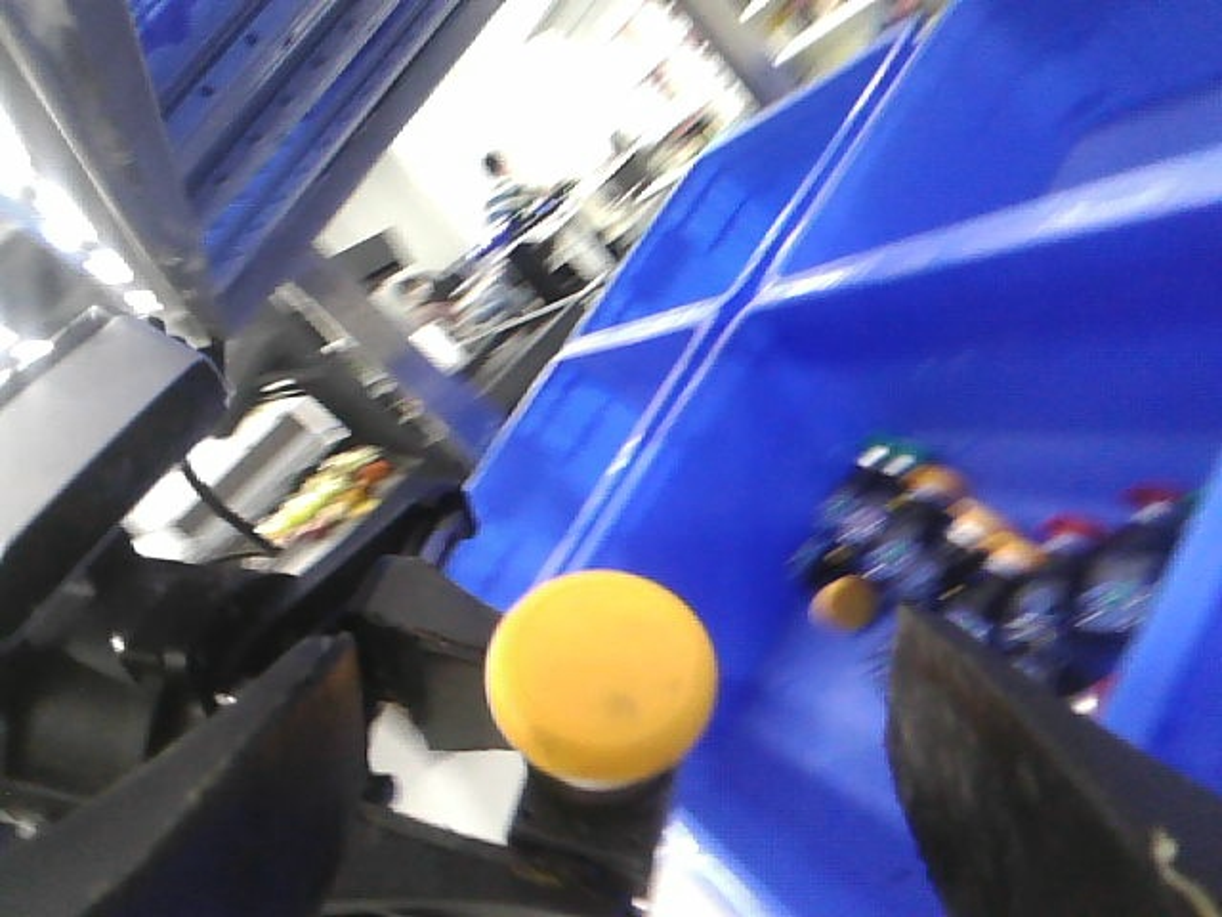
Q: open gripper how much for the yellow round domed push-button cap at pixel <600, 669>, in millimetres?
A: 37 mm
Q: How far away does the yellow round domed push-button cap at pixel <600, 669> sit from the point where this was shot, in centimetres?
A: 15.5 cm
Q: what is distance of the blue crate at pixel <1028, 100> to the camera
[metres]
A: 0.720 m
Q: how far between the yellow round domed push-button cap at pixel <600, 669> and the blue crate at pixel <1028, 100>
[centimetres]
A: 71.2 cm
